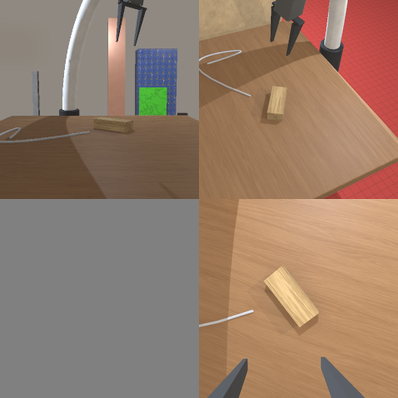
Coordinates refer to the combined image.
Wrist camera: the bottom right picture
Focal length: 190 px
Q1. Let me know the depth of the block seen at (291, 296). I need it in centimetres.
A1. 37.2

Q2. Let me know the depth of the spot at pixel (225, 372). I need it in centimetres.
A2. 43.6

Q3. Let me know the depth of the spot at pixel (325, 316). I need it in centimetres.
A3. 40.0

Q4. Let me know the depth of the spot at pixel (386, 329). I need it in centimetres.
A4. 38.9

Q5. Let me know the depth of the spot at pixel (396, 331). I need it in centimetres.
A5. 38.8

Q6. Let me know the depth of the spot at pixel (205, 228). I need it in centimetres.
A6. 40.9

